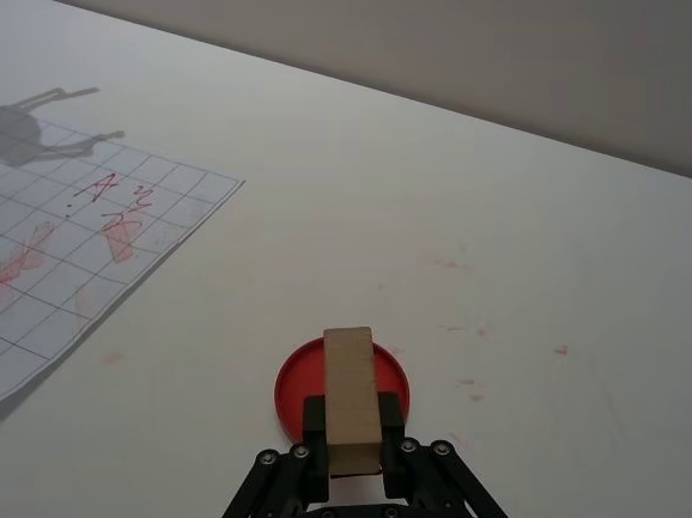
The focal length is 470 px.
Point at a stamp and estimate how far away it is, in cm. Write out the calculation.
Location: (351, 401)
Edge pixels: (348, 328), (356, 474)
Size in the image = sqrt((356 - 348)^2 + (474 - 328)^2) = 146 px
True size: about 5.1 cm
Depth = focal length * true size / size in the image = 470 * 5.1 / 146 = 16.4 cm
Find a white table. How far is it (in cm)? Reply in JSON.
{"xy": [533, 226], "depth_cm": 32.9}
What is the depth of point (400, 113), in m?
0.42
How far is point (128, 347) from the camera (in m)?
0.26
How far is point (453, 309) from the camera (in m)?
0.28
